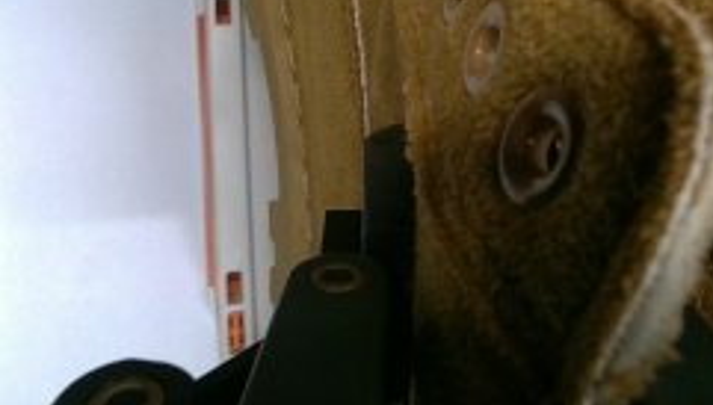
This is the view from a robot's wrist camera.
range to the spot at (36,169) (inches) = 13.2
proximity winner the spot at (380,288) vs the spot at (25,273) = spot at (380,288)
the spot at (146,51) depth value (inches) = 13.5
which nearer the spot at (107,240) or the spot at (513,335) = spot at (513,335)
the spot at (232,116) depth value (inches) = 7.5
